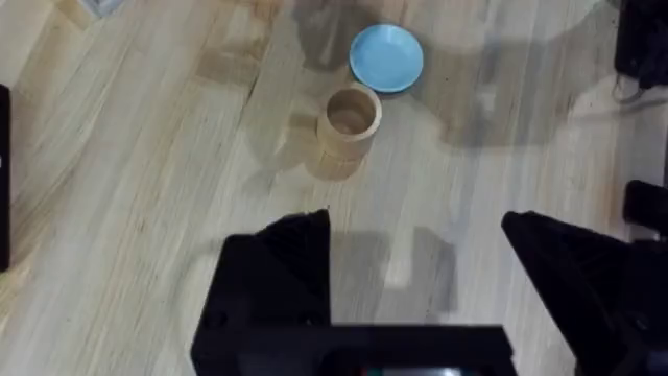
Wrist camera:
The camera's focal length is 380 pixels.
The light-blue dish at [386, 50] — how wide is it in reality?
[a] 0.037 metres
[b] 0.017 metres
[c] 0.078 metres
[d] 0.008 metres
Answer: c
Checking: how far is the tan cylindrical container at [349, 121] from my camera right now?
[a] 0.604 metres
[b] 0.157 metres
[c] 0.246 metres
[d] 0.386 metres
Answer: d
